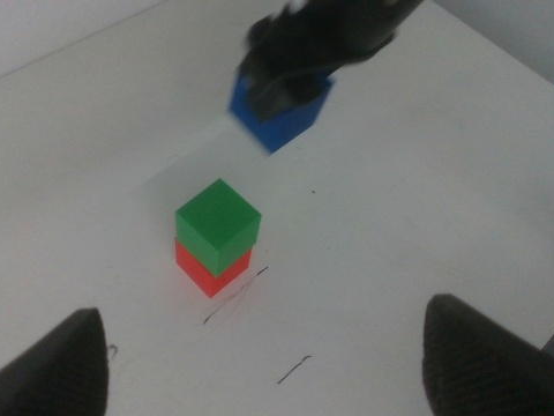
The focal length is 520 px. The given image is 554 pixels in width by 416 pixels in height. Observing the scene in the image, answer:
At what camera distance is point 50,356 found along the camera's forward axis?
9.1 centimetres

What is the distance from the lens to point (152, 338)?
1.506ft

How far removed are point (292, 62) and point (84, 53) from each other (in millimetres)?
448

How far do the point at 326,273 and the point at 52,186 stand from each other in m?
0.29

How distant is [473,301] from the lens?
20.06 inches

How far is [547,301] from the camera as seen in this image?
0.52 metres

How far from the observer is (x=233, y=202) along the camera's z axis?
42.4 centimetres

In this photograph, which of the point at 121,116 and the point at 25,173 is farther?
the point at 121,116

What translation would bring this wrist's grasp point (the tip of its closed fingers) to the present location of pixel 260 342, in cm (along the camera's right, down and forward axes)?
(-1.4, 9.1, 34.8)

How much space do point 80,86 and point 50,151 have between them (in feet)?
0.33

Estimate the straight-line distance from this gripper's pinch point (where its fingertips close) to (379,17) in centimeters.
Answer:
18.9

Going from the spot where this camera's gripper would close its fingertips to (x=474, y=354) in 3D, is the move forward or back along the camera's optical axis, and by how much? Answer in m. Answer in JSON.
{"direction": "back", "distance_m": 0.024}

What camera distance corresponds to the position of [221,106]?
0.62m

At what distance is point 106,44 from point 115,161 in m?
0.19

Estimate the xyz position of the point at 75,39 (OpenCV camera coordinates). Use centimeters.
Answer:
(-24.7, -20.6, 63.5)

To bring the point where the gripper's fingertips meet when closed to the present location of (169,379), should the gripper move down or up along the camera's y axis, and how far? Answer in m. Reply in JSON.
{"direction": "down", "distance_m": 0.117}

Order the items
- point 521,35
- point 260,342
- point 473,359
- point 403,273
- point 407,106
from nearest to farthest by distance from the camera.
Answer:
point 473,359 → point 260,342 → point 403,273 → point 407,106 → point 521,35

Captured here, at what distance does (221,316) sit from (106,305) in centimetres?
10.5

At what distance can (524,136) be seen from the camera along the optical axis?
2.072 feet

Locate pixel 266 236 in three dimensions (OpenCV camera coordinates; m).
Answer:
(-0.011, 0.029, 0.526)

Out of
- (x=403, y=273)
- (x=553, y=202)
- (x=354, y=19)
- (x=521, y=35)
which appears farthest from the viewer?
(x=521, y=35)

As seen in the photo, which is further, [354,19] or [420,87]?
[420,87]

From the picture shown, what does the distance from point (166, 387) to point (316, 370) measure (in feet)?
0.42

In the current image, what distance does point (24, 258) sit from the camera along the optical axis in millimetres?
489

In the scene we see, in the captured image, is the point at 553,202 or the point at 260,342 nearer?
the point at 260,342

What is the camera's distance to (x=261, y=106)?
299 mm

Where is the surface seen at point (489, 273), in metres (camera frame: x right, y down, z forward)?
(0.211, 0.065, 0.528)
